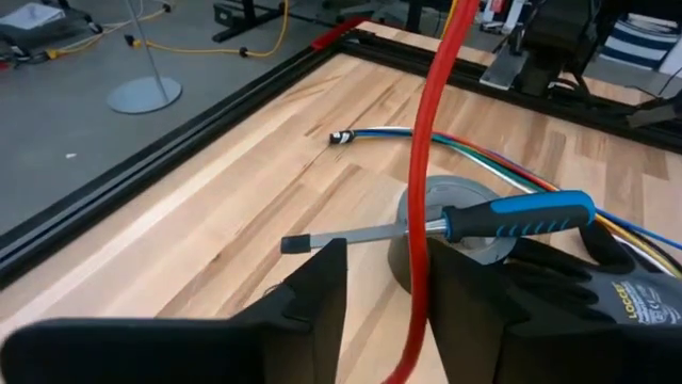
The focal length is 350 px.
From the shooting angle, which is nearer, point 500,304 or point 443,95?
point 500,304

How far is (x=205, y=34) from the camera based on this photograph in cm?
288.8

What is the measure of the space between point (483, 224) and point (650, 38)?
11.158ft

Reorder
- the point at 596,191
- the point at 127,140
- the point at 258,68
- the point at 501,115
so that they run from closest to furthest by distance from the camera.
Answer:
the point at 596,191 → the point at 501,115 → the point at 127,140 → the point at 258,68

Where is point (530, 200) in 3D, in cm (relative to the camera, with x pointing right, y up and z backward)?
(15.2, -0.4, -28.0)

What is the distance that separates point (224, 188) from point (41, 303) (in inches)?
8.02

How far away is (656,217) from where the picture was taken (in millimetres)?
425

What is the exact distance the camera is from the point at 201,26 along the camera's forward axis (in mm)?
3034

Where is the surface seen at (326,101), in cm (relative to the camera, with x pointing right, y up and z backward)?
(-3.0, 15.7, -57.8)

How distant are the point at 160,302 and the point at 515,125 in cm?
54.8

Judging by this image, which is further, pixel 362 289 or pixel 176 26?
pixel 176 26

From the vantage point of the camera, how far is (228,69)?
2.47 meters

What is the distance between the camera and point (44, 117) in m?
1.96

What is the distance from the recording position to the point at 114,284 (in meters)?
0.33

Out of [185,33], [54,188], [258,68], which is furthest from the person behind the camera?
[185,33]

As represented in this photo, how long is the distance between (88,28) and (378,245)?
3517 millimetres

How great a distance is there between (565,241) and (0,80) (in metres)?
3.17

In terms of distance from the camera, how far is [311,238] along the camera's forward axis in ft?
0.97

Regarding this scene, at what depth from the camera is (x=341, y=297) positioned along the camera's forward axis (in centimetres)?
8.8

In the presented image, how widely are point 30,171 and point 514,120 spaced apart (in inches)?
82.42

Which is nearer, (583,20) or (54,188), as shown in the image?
(583,20)

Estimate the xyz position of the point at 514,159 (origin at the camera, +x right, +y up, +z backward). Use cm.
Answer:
(24.3, 5.2, -49.2)

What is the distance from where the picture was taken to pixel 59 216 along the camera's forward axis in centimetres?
36.1
